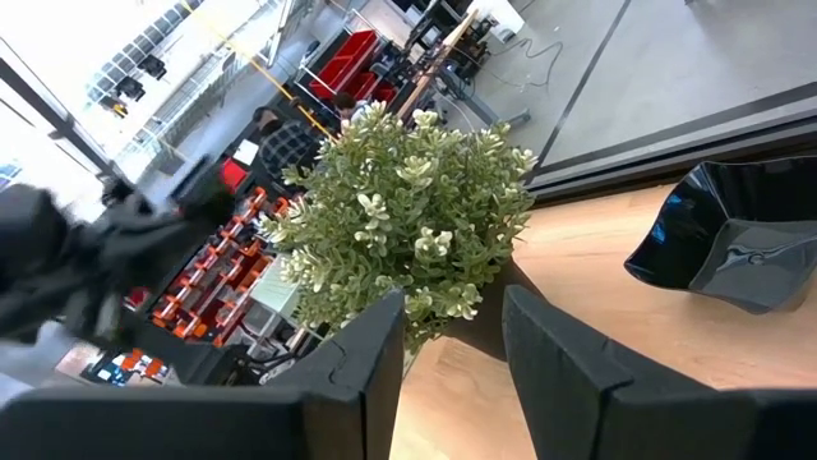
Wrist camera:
The gap between the jaw tips and the wavy plate at x=738, y=243 is about 23.4 cm.
